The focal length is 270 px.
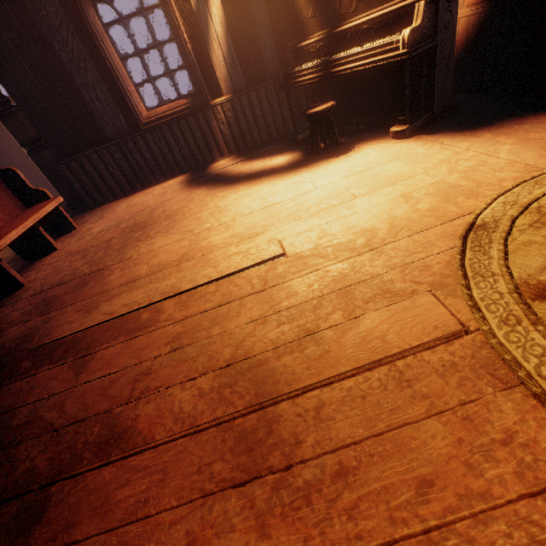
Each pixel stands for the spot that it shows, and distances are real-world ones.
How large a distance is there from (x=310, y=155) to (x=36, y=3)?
3.99 m

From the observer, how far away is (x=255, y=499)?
0.91 m

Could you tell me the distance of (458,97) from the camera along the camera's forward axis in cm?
358

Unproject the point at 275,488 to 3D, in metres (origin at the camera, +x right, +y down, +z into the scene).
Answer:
(0.01, 0.72, 0.91)

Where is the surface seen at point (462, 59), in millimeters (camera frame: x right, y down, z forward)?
(2488, -2801, 3578)

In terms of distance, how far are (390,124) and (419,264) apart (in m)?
2.87

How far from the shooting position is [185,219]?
123 inches

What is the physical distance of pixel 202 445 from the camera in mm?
1093

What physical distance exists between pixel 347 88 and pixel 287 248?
2.99 m

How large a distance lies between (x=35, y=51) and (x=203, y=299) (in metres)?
4.62

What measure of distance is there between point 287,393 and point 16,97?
5.59 m

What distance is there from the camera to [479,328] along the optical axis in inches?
44.2

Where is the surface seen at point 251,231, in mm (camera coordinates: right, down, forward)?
(-191, -364, 2402)

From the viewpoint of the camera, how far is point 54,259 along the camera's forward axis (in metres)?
3.41

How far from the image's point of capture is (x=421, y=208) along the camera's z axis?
190cm

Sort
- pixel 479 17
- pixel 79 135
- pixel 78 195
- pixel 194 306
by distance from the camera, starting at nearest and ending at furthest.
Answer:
pixel 194 306 → pixel 479 17 → pixel 79 135 → pixel 78 195

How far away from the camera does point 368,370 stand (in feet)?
3.70

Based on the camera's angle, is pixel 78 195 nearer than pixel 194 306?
No

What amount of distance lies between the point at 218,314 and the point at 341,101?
3.69 meters

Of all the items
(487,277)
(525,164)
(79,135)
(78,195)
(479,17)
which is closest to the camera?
(487,277)

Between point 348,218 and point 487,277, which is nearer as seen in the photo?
point 487,277

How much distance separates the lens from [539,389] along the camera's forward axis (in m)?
0.89

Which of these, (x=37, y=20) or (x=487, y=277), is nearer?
(x=487, y=277)
